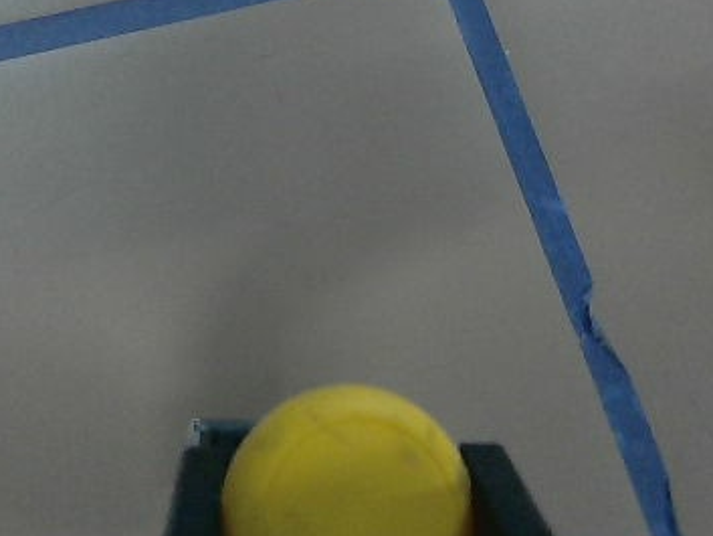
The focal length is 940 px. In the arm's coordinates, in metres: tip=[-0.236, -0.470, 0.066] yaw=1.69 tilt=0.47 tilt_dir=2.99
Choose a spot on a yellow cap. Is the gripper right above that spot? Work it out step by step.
Yellow cap: at (346, 486)
Going straight down, the gripper lands at: (341, 506)
Offset right in the image ~ -0.005 m
Offset up in the image ~ 0.003 m
Image right, in the arm's axes = (cos(yaw), sin(yaw)) = (cos(1.69), sin(1.69)) = (-0.119, 0.993)
Image up, in the arm's axes = (-sin(yaw), cos(yaw)) = (-0.993, -0.119)
Move = offset right * image right + offset up * image up = -0.005 * (-0.119, 0.993) + 0.003 * (-0.993, -0.119) = (-0.002, -0.005) m
New position = tip + move = (-0.236, -0.470) + (-0.002, -0.005) = (-0.238, -0.475) m
Length of the move = sqrt((-0.002)**2 + (-0.005)**2) = 0.005 m
Lined up (within 0.02 m)? 0.005 < 0.02, so yes
